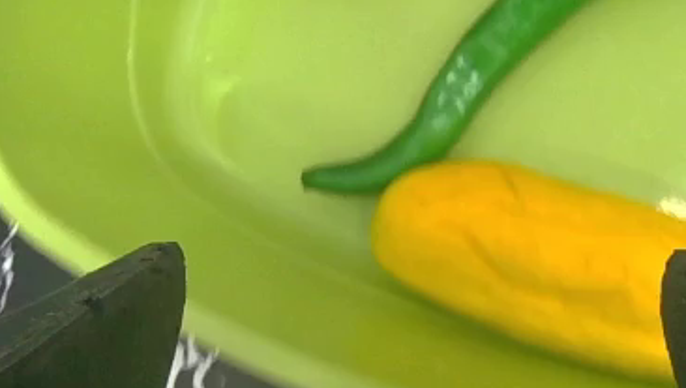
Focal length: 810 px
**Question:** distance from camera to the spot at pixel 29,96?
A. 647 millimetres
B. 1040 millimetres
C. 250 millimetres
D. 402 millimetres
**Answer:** C. 250 millimetres

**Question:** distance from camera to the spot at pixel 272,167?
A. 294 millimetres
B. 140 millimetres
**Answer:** A. 294 millimetres

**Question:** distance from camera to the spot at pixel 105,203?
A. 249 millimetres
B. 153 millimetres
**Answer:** A. 249 millimetres

